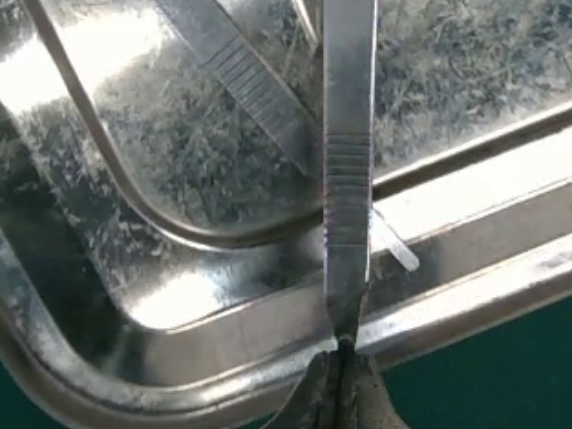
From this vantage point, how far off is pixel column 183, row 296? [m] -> About 0.171 metres from the camera.
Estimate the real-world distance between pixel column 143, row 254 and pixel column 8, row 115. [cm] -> They're about 4.0 centimetres apart.
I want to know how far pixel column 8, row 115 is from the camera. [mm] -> Close to 159 millimetres.
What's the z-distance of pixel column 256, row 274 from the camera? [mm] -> About 169 millimetres.
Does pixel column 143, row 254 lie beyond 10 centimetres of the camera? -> yes
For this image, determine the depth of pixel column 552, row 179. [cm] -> Close to 16.2 centimetres.
